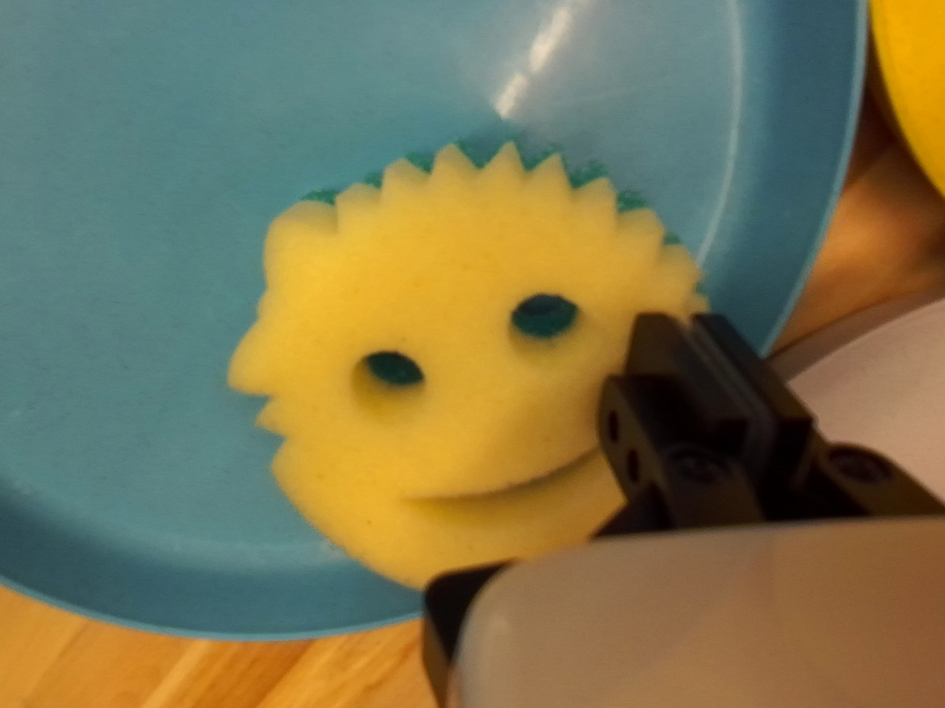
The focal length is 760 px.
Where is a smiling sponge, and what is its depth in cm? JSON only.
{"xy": [465, 281], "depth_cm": 15.1}
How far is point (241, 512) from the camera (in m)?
0.22
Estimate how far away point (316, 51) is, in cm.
17.1
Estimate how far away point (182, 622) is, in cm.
21.1
